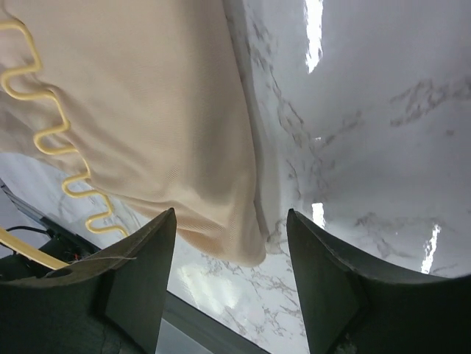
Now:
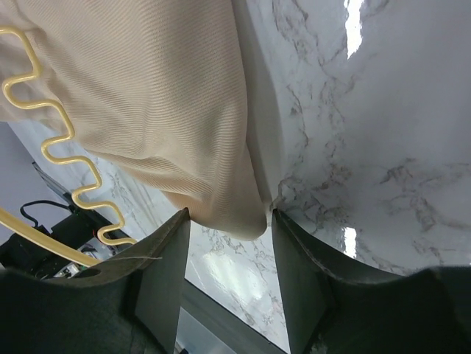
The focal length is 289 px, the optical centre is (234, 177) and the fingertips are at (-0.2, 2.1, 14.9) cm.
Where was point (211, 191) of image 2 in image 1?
[223, 231]
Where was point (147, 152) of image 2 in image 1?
[164, 198]
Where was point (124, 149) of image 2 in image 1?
[139, 193]
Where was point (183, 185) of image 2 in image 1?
[197, 225]
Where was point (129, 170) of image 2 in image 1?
[141, 209]
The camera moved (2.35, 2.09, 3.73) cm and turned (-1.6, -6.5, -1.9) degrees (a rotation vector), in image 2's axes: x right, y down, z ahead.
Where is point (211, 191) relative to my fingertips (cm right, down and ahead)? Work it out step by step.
In image 1: (223, 231)
Lens distortion: small
Without the rotation = (223, 231) rotated by (1.6, 6.5, 1.9) degrees = (254, 223)
Shift in x = 254 − 211 = 43 px
Pixels from centre = 254 − 234 = 20 px
Depth = (focal length × move right − pixels from centre × move ahead) ÷ shift = (289 × 2.35 − 20 × 3.73) ÷ 43 = (679.15 − 74.6) ÷ 43 = 604.55 ÷ 43 = 14.1 cm
Right of the camera = (x − centre x) × depth ÷ focal length = (211 − 234) × 14.1 ÷ 289 = -1.1 cm
Down from the camera = (y − centre y) × depth ÷ focal length = (191 − 177) × 14.1 ÷ 289 = 0.7 cm
Offset = (right, down, depth) − fingertips = (-1.1, 0.7, 14.1) − (-0.2, 2.1, 14.9) = (-0.9, -1.4, -0.8) cm
Between the fingers? maybe
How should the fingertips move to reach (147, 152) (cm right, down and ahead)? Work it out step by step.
In image 1: (164, 198)
Lens distortion: small
Without the rotation = (164, 198) rotated by (1.6, 6.5, 1.9) degrees = (197, 188)
Shift in x = 197 − 147 = 50 px
Pixels from centre = 197 − 234 = -37 px
Depth = (focal length × move right − pixels from centre × move ahead) ÷ shift = (289 × 2.35 − (-37) × 3.73) ÷ 50 = (679.15 − (-138.01)) ÷ 50 = 817.16 ÷ 50 = 16.3 cm
Right of the camera = (x − centre x) × depth ÷ focal length = (147 − 234) × 16.3 ÷ 289 = -4.9 cm
Down from the camera = (y − centre y) × depth ÷ focal length = (152 − 177) × 16.3 ÷ 289 = -1.4 cm
Offset = (right, down, depth) − fingertips = (-4.9, -1.4, 16.3) − (-0.2, 2.1, 14.9) = (-4.7, -3.5, 1.4) cm
Between the fingers? no
